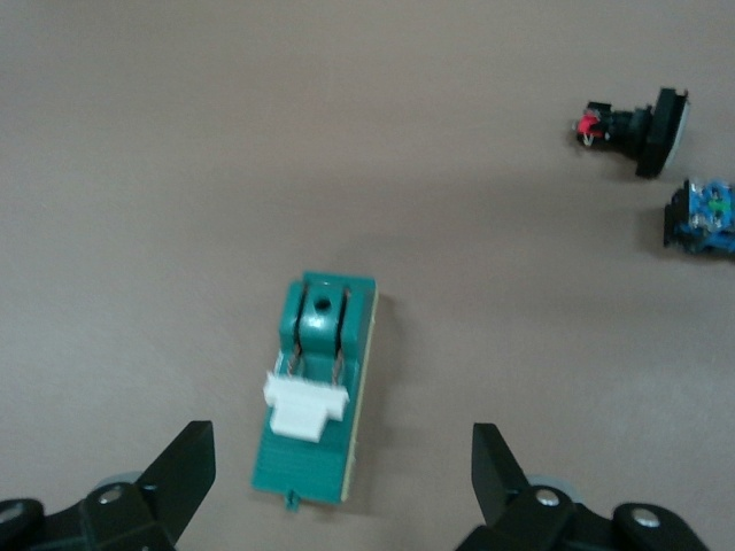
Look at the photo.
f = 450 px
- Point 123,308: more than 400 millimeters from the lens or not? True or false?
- False.
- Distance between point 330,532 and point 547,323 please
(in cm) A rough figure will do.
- 17 centimeters.
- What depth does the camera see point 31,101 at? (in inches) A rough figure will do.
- 15 inches.
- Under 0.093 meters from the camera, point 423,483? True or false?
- False.
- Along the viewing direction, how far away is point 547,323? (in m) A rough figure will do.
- 0.26 meters.
